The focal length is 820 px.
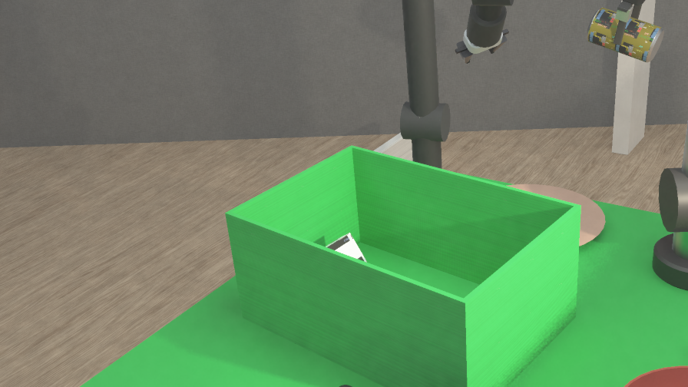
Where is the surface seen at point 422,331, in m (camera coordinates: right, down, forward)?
(0.088, 0.155, 0.920)

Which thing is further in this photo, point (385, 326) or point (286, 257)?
point (286, 257)

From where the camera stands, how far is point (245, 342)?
1.12 metres

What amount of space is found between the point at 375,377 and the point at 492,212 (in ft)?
0.92

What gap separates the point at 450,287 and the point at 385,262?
0.405ft

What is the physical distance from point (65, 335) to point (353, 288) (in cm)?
161.8

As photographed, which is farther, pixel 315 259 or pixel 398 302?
pixel 315 259

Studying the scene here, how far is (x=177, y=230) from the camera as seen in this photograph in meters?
2.86

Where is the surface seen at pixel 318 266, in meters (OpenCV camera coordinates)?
(-0.031, 0.089, 1.002)

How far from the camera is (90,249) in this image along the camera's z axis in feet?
9.14

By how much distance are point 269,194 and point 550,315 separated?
0.41m

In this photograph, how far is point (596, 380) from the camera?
38.83 inches

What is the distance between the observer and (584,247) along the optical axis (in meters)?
1.26

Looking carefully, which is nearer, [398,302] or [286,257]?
[398,302]

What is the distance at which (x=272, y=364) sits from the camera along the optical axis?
1.07 m

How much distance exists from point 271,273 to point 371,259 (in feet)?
0.80

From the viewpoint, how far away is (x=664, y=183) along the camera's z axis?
114.1 centimetres

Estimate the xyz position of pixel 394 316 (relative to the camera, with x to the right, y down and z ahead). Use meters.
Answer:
(0.058, 0.142, 0.943)

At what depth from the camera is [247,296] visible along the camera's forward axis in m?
1.14

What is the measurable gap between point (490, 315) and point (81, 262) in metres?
2.08

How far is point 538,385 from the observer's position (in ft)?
3.24
